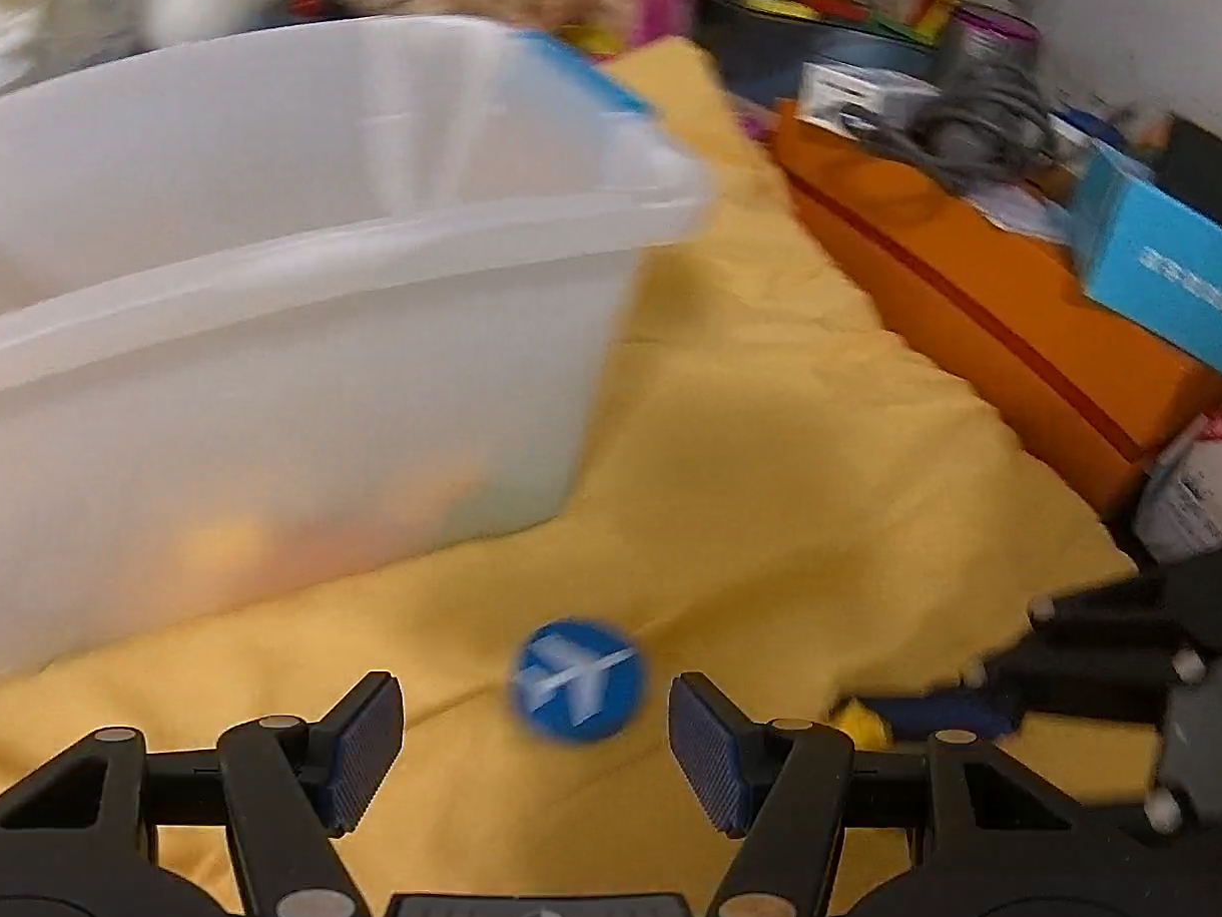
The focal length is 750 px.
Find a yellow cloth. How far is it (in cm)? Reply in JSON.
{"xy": [786, 460], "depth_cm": 28.3}
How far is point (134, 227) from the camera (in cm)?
24.7
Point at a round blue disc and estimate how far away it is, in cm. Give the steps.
Position in the image: (578, 680)
Edge pixels: (516, 668), (643, 695)
Apparent size = √((643 − 516)² + (695 − 668)²) = 130 px
Physical size ≈ 3.6 cm
Depth = focal length × physical size / apparent size = 750 × 3.6 / 130 = 20.8 cm
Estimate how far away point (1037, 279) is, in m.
0.28
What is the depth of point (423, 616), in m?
0.23
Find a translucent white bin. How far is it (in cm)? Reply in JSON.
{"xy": [235, 310], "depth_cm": 12.6}
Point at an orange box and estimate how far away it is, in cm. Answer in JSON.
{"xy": [987, 310], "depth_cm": 31.1}
